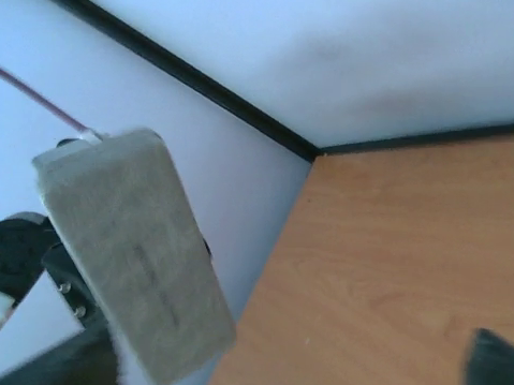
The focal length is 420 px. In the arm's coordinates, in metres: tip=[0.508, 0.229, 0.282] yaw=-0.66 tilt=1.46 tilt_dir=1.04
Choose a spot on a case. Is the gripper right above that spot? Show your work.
Case: at (137, 253)
Spot straight below the gripper: below the picture
Error right in the picture: about -0.118 m
Error up in the picture: about 0.108 m
Picture right, in the arm's axes = (cos(yaw), sin(yaw)) = (cos(-0.66), sin(-0.66)) = (0.790, -0.613)
Picture up, in the arm's axes = (-sin(yaw), cos(yaw)) = (0.613, 0.790)
Move = error right * picture right + error up * picture up = -0.118 * (0.790, -0.613) + 0.108 * (0.613, 0.790) = (-0.027, 0.158) m
Target = tip + move = (0.508, 0.229) + (-0.027, 0.158) = (0.481, 0.387) m
Distance to move = sqrt((-0.027)^2 + 0.158^2) = 0.160 m
Lined up (within 0.02 m)? 0.160 >= 0.02, so no
